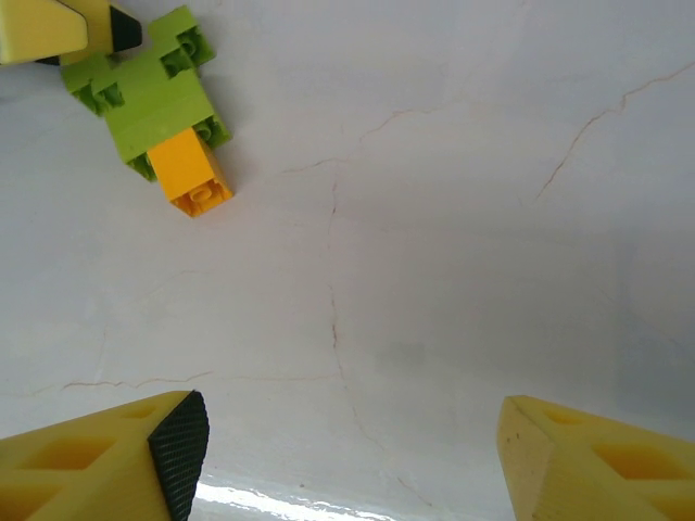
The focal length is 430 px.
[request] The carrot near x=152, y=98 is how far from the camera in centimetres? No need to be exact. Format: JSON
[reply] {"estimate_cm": 27}
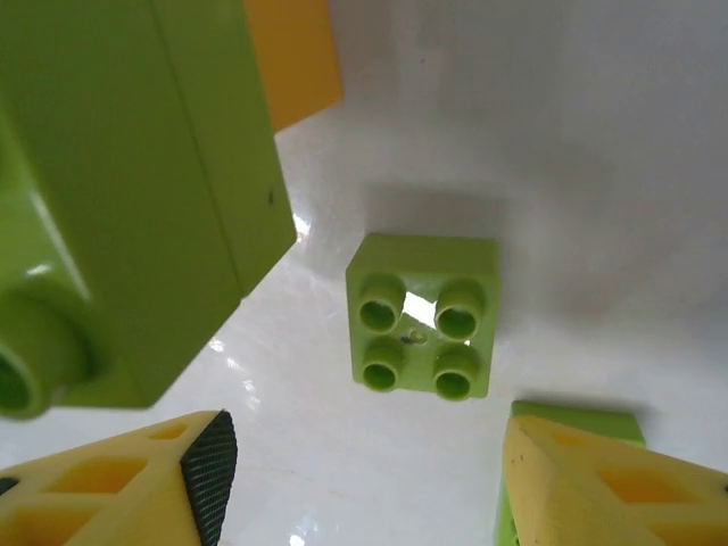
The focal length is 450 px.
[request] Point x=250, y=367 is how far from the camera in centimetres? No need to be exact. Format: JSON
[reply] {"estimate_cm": 14}
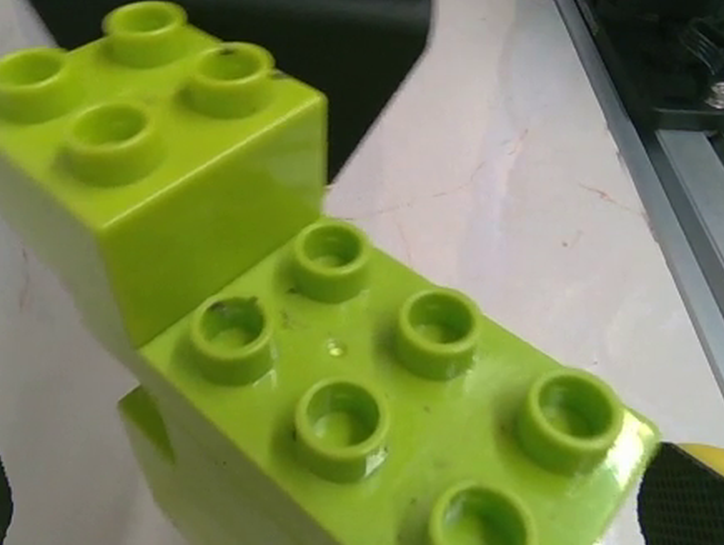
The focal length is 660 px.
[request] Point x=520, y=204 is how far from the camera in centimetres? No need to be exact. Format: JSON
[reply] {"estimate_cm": 26}
